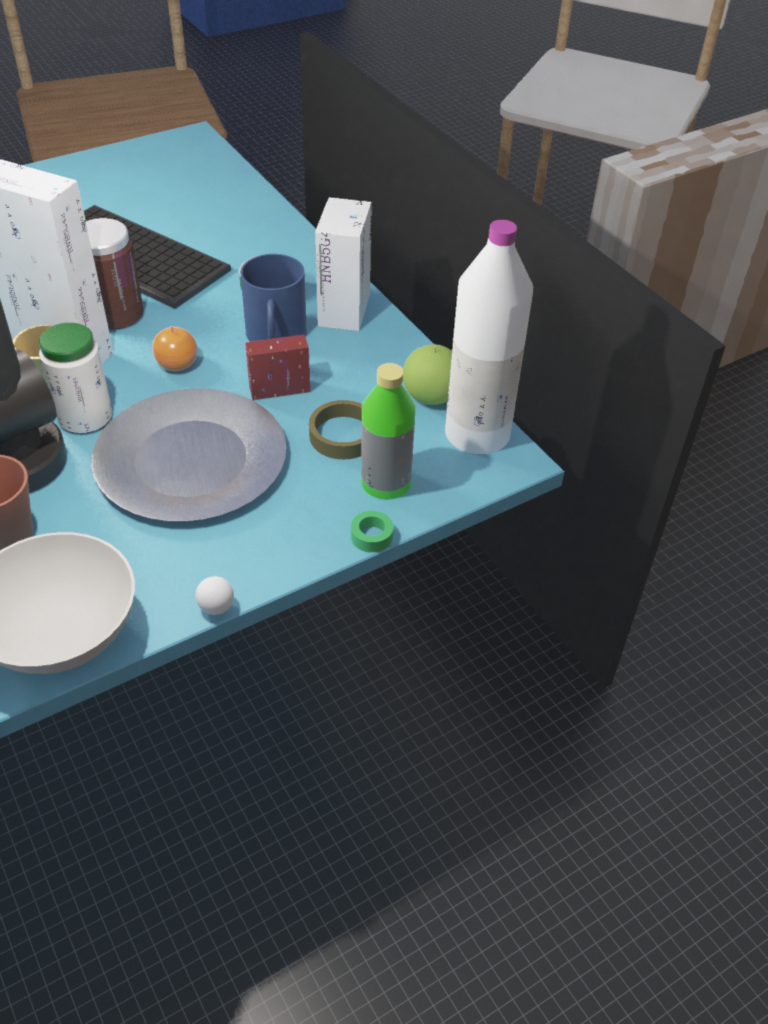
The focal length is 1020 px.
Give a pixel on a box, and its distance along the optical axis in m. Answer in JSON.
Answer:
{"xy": [343, 263], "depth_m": 1.435}

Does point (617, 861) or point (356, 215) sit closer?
point (356, 215)

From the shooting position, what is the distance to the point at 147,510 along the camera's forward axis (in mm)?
1236

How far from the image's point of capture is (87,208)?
1.706 meters

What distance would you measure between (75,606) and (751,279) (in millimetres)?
1815

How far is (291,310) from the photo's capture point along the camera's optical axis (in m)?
1.440

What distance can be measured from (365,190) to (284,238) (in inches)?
13.81

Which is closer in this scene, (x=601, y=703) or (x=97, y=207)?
(x=97, y=207)

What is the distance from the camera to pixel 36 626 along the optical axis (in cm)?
112.6

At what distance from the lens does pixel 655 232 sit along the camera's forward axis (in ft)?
6.712

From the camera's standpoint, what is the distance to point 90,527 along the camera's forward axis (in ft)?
4.050

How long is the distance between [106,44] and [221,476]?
309.4 centimetres

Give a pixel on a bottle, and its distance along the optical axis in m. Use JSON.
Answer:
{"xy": [488, 345], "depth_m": 1.211}

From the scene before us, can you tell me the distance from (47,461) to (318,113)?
1085 millimetres

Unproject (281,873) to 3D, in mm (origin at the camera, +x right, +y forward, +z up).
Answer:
(-164, 1622, -577)

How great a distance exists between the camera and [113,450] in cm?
131.0

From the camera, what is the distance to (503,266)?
3.793ft

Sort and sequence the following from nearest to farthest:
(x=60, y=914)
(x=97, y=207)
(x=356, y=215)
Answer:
(x=356, y=215), (x=60, y=914), (x=97, y=207)

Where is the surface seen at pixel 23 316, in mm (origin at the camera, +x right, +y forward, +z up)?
(-498, 1404, 270)
